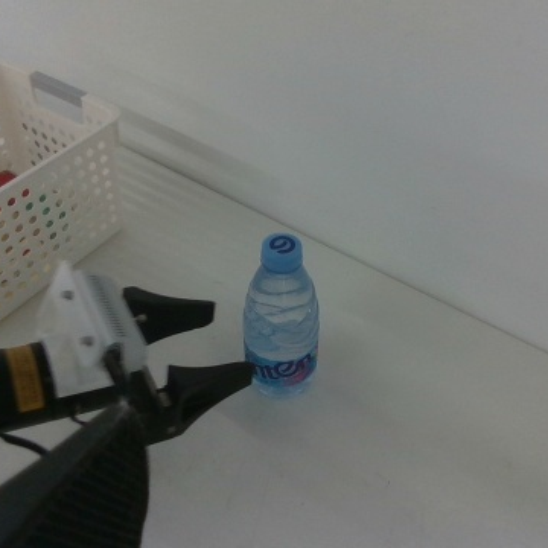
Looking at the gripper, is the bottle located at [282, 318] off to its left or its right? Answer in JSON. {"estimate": "left"}
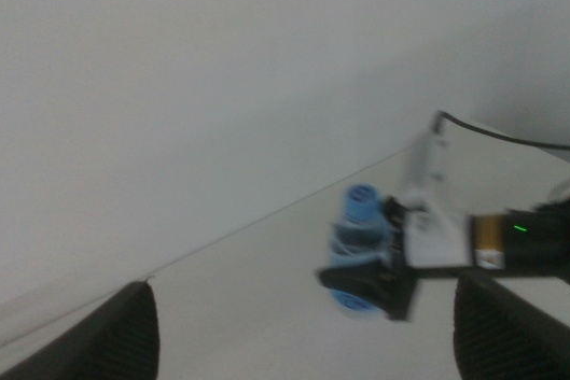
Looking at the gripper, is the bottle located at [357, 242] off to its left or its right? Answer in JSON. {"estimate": "right"}
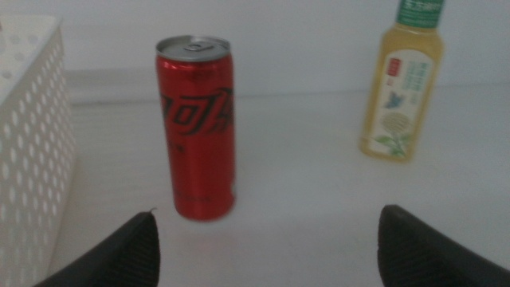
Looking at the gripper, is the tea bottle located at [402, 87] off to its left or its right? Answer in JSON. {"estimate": "right"}
